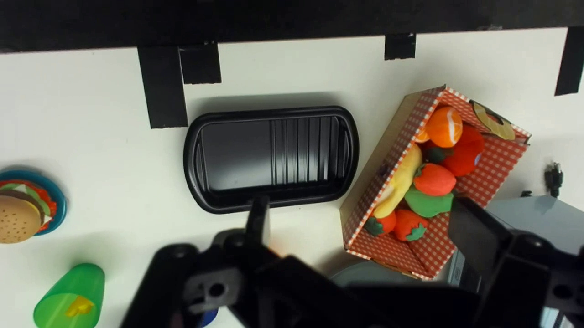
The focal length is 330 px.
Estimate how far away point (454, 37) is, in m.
0.507
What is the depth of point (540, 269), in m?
0.093
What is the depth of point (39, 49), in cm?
39.9
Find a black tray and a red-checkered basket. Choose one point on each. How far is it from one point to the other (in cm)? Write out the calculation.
Black tray: at (269, 155), depth ≈ 51.2 cm
Red-checkered basket: at (497, 166), depth ≈ 50.8 cm
Offset in the image plane ≈ 34.7 cm
Depth offset = 51.2 − 50.8 = 0.4 cm
Total distance = √(offset in the image plane² + depth offset²) = √(34.7² + 0.4²) = 34.7 cm
